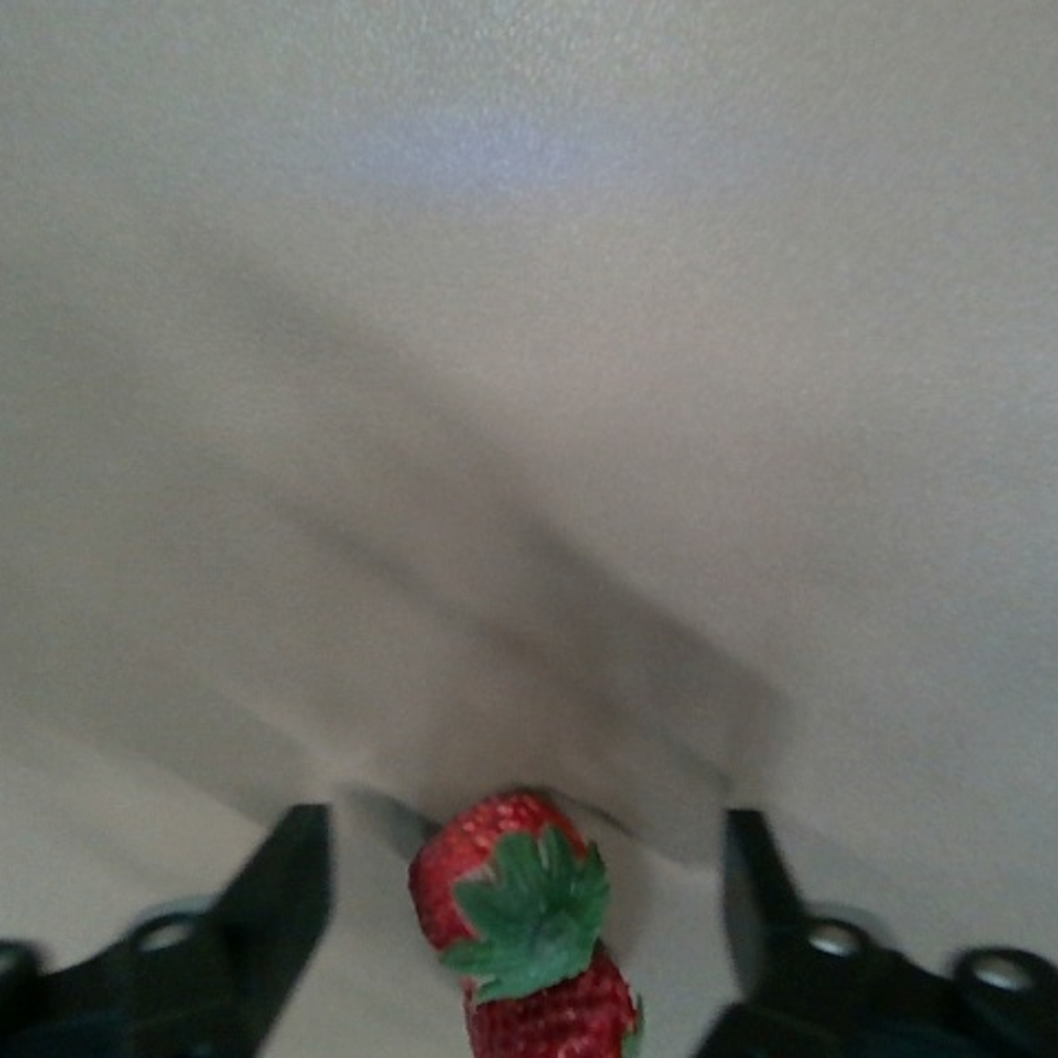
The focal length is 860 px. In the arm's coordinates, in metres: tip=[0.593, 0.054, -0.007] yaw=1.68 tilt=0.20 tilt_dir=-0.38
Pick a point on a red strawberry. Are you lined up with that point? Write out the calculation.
Red strawberry: at (587, 1015)
Where the gripper would land: (533, 842)
Offset right in the picture ≈ 0.012 m
Offset up in the picture ≈ -0.017 m
Picture right, in the arm's axes = (cos(yaw), sin(yaw)) = (cos(1.68), sin(1.68)) = (-0.109, 0.994)
Picture up, in the arm's axes = (-sin(yaw), cos(yaw)) = (-0.994, -0.109)
Move = offset right × picture right + offset up × picture up = 0.012 × (-0.109, 0.994) + (-0.017) × (-0.994, -0.109) = (0.016, 0.014) m
Target = tip + move = (0.593, 0.054) + (0.016, 0.014) = (0.609, 0.068) m
Length of the move = √(0.016² + 0.014²) = 0.021 m
Lined up (within 0.02 m)? 0.021 ≥ 0.02, so no
